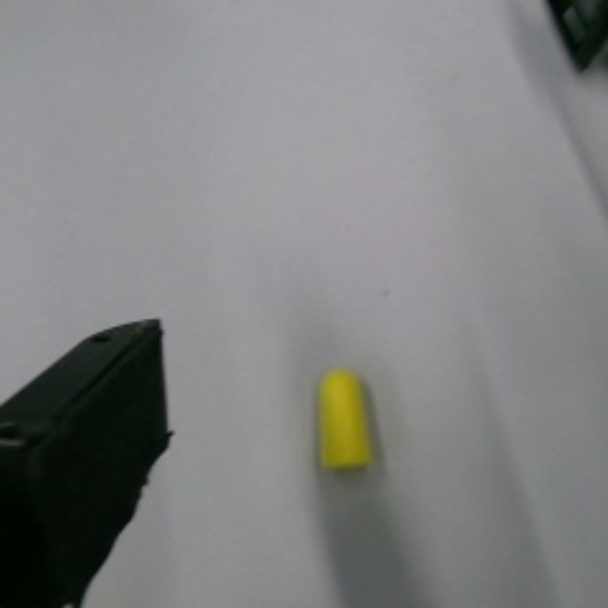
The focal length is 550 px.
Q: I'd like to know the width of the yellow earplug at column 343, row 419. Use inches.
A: 0.4 inches
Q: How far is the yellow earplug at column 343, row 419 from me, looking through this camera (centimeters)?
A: 13.7 centimeters
